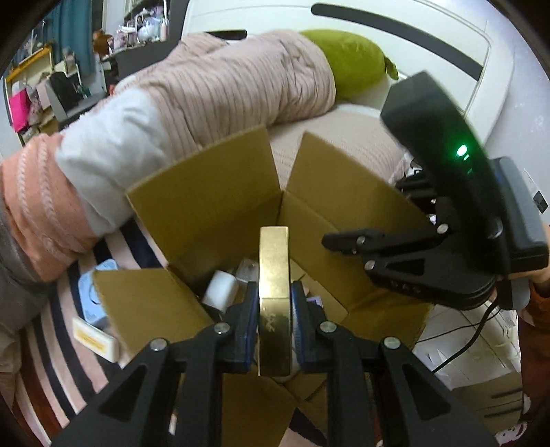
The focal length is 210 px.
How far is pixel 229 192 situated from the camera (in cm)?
18.5

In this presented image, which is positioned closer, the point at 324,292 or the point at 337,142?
the point at 324,292

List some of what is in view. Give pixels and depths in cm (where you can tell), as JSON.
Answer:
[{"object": "open cardboard box", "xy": [213, 193], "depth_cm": 17.5}, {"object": "slim gold box", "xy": [274, 275], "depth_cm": 12.3}, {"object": "pale blue case", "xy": [91, 296]}, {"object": "striped blanket", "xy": [52, 347]}]

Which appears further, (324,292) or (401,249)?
(324,292)

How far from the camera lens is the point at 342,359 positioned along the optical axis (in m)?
0.059

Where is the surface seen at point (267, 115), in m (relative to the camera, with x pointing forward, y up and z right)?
(0.319, 0.199, -0.011)

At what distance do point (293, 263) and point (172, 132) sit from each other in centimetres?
24.3

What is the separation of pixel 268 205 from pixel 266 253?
10.4 centimetres

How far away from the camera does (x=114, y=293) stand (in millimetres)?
97

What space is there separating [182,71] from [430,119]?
0.321 meters

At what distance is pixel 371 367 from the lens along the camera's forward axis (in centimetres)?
6.3

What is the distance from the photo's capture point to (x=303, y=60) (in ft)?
1.121

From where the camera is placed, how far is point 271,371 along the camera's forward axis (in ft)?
0.321

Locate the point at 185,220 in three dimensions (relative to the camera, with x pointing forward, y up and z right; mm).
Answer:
(164, 10, -74)

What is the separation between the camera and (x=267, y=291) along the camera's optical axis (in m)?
0.117

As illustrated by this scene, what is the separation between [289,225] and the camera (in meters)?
0.250

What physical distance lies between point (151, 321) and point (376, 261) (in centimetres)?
14.6

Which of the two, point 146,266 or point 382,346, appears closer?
point 382,346
